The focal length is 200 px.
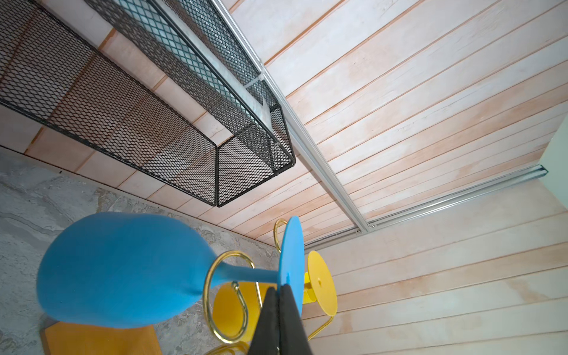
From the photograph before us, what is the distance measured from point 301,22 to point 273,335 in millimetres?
322

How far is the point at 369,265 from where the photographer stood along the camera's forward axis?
0.83 metres

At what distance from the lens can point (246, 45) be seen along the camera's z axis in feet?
0.77

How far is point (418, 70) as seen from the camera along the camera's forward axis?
358 millimetres

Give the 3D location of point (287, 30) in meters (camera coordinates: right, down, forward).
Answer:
(0.013, -0.195, 0.272)

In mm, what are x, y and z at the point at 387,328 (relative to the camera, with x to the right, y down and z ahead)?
(399, 494, 724)

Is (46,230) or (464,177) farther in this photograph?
(464,177)

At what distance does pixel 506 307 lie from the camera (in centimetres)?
60.4

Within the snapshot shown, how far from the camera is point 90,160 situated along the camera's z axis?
37.0 cm

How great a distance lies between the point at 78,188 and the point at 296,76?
1.415 ft

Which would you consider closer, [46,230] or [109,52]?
[109,52]

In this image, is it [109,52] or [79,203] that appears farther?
[79,203]

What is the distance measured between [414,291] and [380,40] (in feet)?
2.58

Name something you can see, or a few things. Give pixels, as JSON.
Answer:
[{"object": "blue wine glass", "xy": [123, 269]}]

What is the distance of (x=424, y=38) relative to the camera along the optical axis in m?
0.32

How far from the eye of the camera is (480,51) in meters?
0.35

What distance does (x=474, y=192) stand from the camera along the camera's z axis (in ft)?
2.35

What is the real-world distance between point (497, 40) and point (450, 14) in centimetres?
12.6
